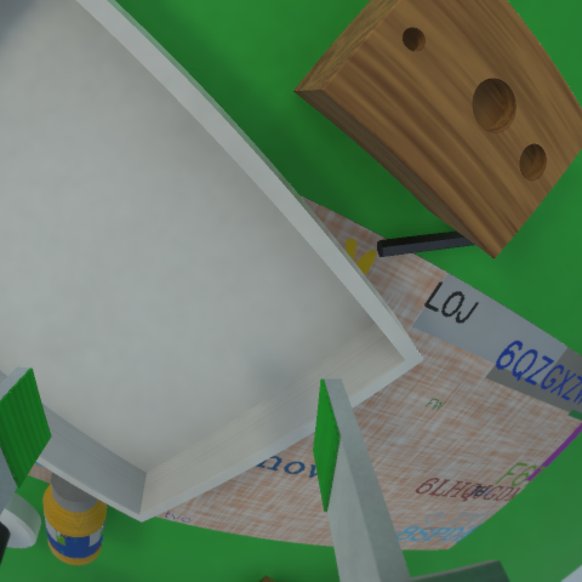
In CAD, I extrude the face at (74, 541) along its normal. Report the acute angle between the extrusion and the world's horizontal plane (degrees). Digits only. 78
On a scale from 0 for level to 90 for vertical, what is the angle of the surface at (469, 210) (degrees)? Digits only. 0
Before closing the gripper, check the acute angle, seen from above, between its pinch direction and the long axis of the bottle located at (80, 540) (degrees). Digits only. 71
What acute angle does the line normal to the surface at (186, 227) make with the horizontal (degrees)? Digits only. 90
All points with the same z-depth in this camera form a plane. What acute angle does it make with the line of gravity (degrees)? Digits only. 61
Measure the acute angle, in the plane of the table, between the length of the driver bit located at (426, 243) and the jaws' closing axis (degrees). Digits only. 8
